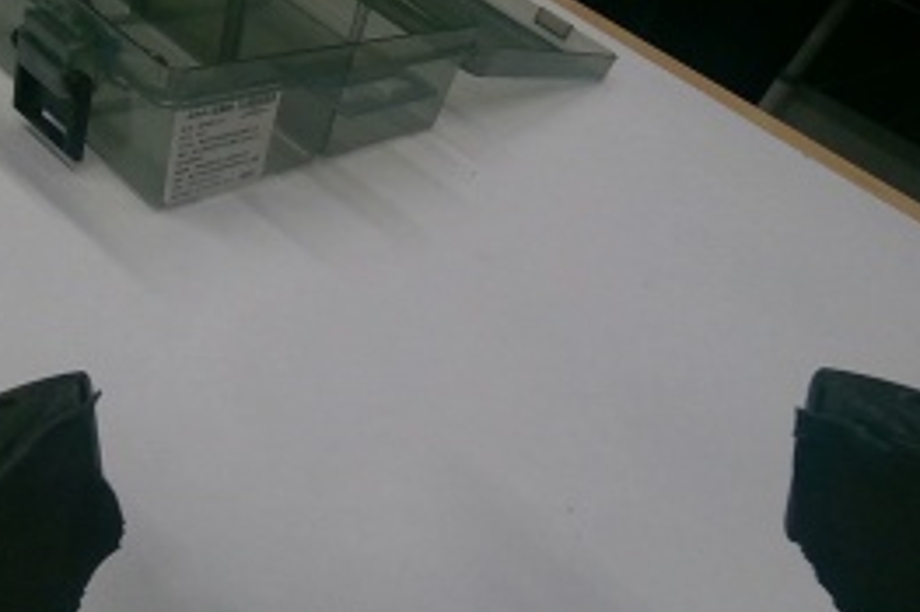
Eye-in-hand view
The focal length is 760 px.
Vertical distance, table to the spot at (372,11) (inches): 1
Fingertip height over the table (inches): 2
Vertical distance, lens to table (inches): 5
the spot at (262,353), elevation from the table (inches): 0
